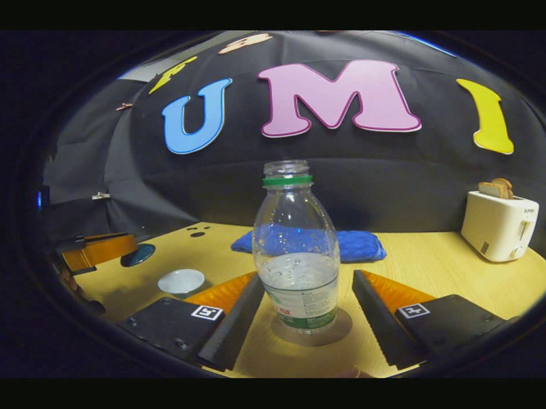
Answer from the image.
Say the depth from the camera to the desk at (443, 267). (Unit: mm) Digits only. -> 250
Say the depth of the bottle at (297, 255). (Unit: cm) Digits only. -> 13.1
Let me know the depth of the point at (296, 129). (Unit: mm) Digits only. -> 510
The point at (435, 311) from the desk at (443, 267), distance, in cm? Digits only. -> 35.4
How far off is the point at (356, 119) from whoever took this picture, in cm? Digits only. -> 43.3
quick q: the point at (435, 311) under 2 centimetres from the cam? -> Nope.
